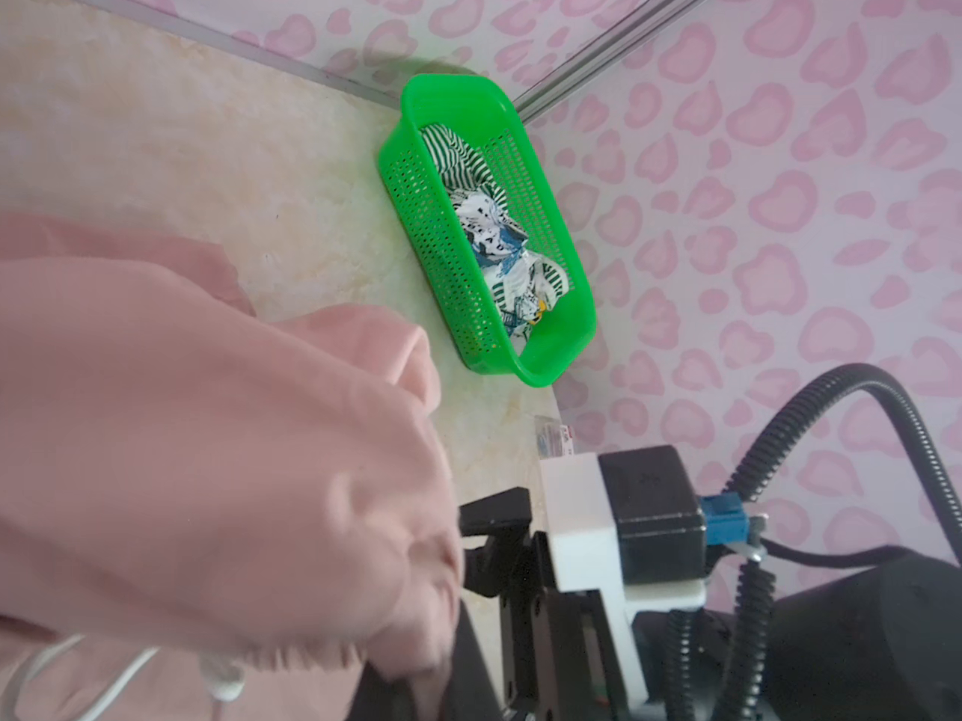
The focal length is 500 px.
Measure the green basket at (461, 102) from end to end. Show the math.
Actual size ≈ 37.0 cm
Edges: (419, 76), (552, 381)
Size in pixels = √((552 - 419)² + (381 - 76)²) = 333 px
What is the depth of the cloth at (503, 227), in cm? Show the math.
Actual size ≈ 25.6 cm
Edges: (466, 142), (542, 315)
Size in pixels = √((542 - 466)² + (315 - 142)²) = 189 px
Distance from the camera = focal length × actual size / size in pixels = 500 × 25.6 / 189 = 67.7 cm
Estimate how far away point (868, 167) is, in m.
0.576
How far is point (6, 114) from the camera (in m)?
0.363
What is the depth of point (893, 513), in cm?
60.4
